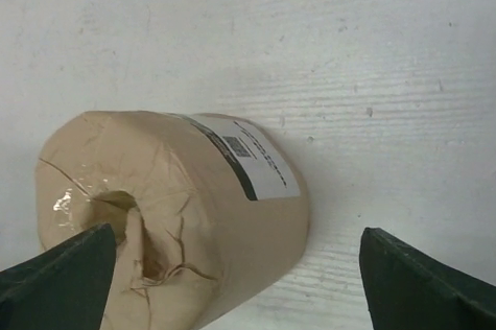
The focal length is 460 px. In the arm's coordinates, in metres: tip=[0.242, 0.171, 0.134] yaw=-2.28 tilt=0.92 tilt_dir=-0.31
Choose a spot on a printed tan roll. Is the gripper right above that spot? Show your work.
Printed tan roll: at (185, 179)
Spot straight below the gripper: (339, 198)
Offset right in the image ≈ -0.032 m
Offset up in the image ≈ 0.016 m
Image right, in the arm's axes = (cos(yaw), sin(yaw)) = (cos(-2.28), sin(-2.28)) = (-0.651, -0.759)
Image up, in the arm's axes = (-sin(yaw), cos(yaw)) = (0.759, -0.651)
Move = offset right * image right + offset up * image up = -0.032 * (-0.651, -0.759) + 0.016 * (0.759, -0.651) = (0.033, 0.014) m
Target = tip + move = (0.242, 0.171) + (0.033, 0.014) = (0.275, 0.185) m
Length of the move = sqrt(0.033^2 + 0.014^2) = 0.036 m
Lined up (within 0.02 m)? 0.036 >= 0.02, so no
